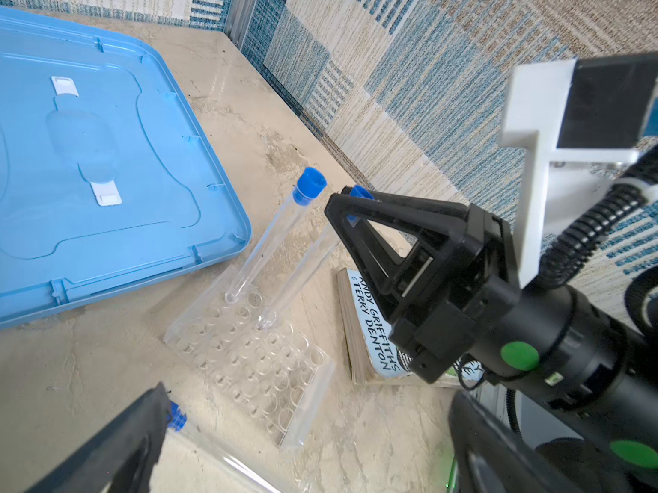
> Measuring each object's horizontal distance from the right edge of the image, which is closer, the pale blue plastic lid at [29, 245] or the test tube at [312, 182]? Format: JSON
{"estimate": "the test tube"}
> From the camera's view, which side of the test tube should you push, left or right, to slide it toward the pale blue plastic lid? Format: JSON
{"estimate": "right"}
